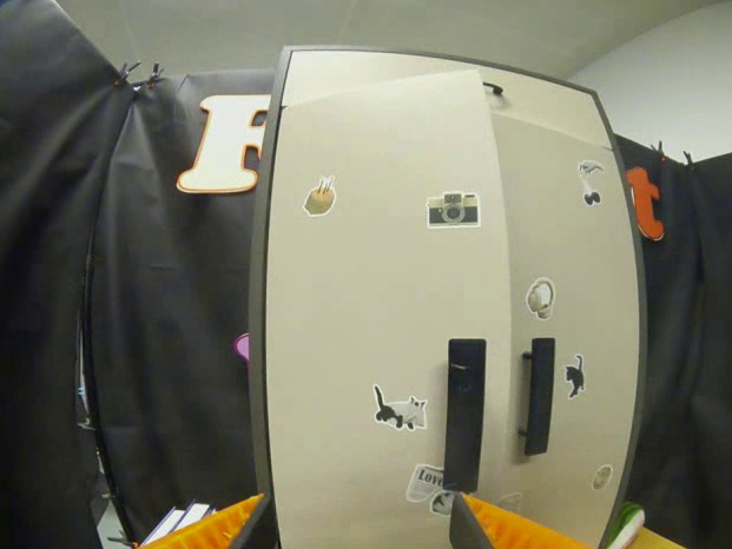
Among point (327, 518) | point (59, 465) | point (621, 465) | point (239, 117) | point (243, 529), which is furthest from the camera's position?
point (239, 117)

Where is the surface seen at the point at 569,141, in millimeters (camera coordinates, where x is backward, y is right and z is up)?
(-459, 288, 230)

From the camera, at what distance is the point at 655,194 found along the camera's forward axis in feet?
2.74

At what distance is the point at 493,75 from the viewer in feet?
1.63

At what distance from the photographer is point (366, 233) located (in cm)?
35.9

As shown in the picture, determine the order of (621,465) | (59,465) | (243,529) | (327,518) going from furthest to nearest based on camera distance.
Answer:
(59,465)
(621,465)
(327,518)
(243,529)

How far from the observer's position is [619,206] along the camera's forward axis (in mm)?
441

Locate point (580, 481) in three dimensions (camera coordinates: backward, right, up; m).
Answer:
(-0.356, 0.281, -0.287)

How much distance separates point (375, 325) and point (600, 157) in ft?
1.46

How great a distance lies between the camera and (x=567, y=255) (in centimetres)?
41.0

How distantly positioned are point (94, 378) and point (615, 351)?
0.92 meters

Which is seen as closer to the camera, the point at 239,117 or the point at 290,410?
the point at 290,410

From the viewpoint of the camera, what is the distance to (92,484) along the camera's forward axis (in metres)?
0.54

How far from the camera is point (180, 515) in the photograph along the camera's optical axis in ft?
1.46

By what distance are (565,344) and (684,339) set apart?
69.3 cm

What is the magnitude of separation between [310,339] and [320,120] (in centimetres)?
28.5

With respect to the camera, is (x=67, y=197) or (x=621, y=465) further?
(x=67, y=197)

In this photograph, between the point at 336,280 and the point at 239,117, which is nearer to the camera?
the point at 336,280

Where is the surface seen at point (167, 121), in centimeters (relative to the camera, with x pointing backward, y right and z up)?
(-74.2, -45.9, 43.4)

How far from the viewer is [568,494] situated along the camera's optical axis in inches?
13.79

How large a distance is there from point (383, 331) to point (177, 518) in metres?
0.50

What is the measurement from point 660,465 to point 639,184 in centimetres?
87.7

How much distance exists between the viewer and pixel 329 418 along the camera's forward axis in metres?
0.34
